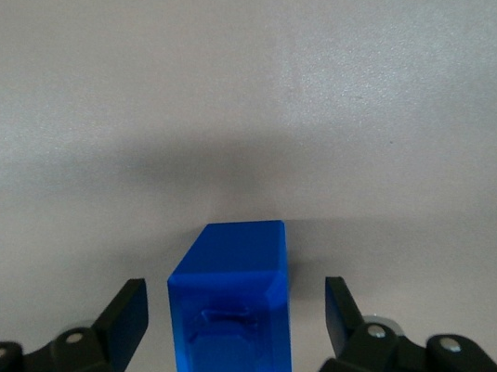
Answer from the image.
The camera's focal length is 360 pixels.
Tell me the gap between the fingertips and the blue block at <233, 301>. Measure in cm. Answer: 2.0
